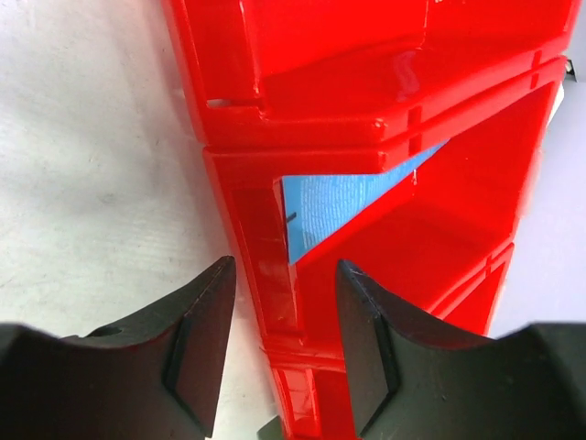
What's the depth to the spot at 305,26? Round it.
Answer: It's 16 cm away.
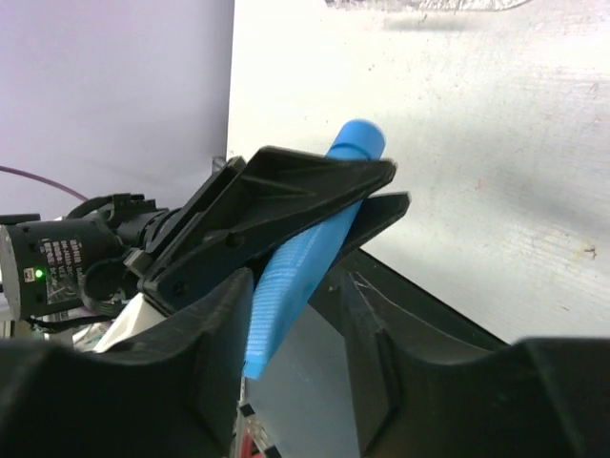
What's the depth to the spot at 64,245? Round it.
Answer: It's 21 cm away.
